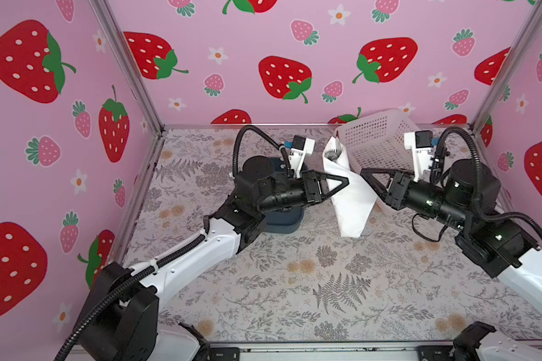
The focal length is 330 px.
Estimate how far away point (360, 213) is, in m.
0.687
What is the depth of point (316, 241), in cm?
95.5
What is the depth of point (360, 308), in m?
0.839
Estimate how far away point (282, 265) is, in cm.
91.0
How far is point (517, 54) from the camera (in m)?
1.021
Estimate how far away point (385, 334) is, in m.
0.798
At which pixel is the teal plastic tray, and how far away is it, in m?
(285, 221), 0.921 m
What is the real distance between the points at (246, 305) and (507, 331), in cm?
63.2
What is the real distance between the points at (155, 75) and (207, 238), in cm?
76.1
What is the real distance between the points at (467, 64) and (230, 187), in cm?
86.5
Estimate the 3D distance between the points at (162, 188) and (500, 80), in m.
1.158
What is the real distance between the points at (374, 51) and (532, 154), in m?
0.556
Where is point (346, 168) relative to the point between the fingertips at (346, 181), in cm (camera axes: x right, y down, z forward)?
0.0, -2.7, -0.5
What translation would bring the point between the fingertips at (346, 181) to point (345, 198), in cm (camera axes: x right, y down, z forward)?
-0.3, 3.5, -1.0
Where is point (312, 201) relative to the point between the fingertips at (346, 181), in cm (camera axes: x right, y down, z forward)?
-7.5, 3.4, -6.7
